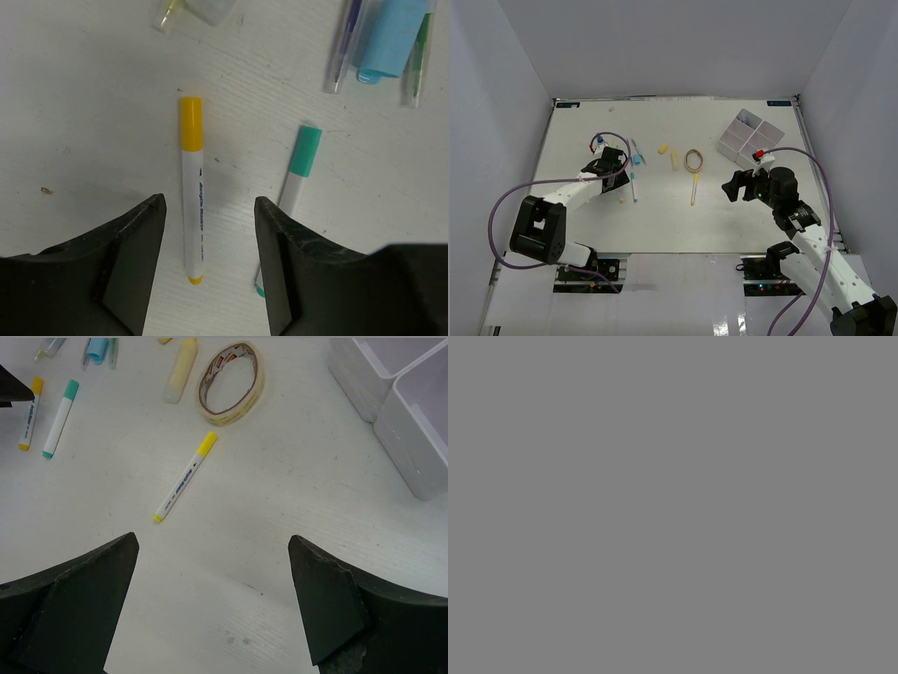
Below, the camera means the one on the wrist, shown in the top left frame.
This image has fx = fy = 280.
Operator: What's the depth of the teal-capped pen near (302, 155) in this frame, in cm? Round it.
Robot: 17 cm
Operator: What's the depth of the white marker near (190, 190) in this frame, in cm? Round it.
Robot: 17 cm
Operator: Is the breadth of the white marker near (190, 190) smaller than 3 cm? Return a boolean.
Robot: True
Operator: For the log: distance between the teal-capped pen near (302, 155) and the white marker near (190, 190), in cm? Round it.
Robot: 7 cm
